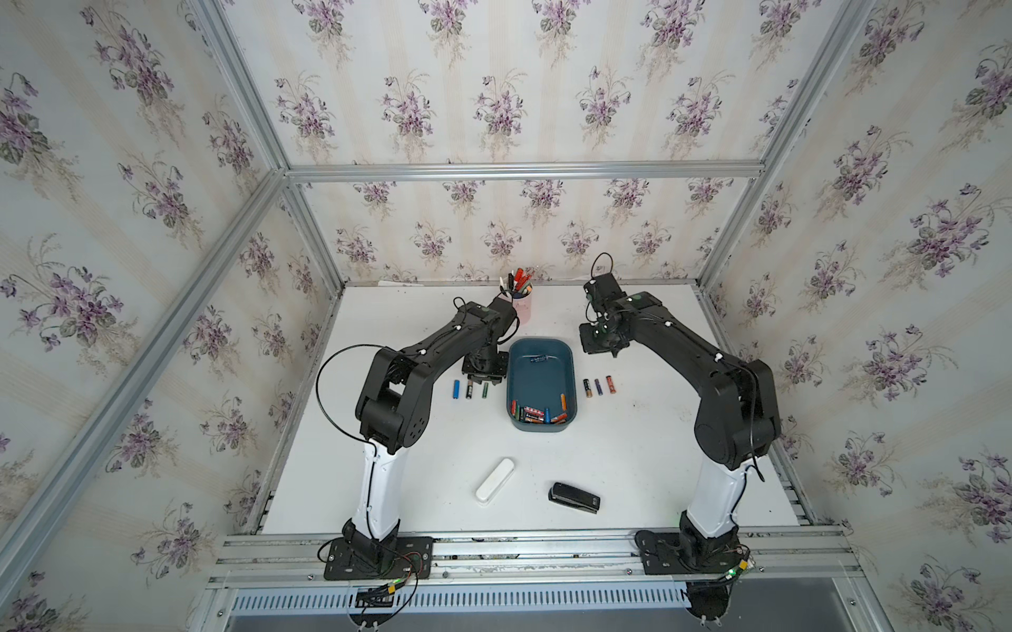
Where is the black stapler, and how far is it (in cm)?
(560, 492), 79.1 cm
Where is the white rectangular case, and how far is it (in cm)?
(486, 490), 79.6 cm
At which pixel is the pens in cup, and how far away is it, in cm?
(518, 285), 108.6 cm
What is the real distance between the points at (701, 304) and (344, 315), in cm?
110.1
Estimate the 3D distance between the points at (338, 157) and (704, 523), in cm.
109.2
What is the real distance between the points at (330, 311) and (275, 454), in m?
0.45
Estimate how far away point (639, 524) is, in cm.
79.5
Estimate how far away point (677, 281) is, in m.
1.28
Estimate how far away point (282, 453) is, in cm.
93.6
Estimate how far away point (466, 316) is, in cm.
68.4
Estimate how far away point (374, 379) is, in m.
0.56
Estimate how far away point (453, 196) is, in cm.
104.6
